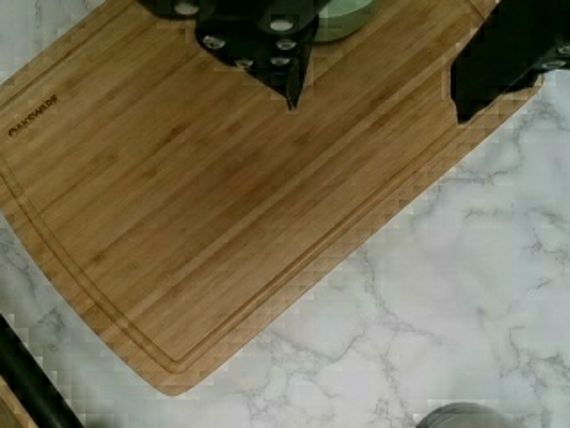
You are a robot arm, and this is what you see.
- range the surface at 230,104 to the white marble counter @ 490,295: 26 centimeters
- 3D dist the surface at 276,170 to the surface at 214,346: 15 centimeters
- the white marble counter @ 490,295 z-depth: 44 centimeters
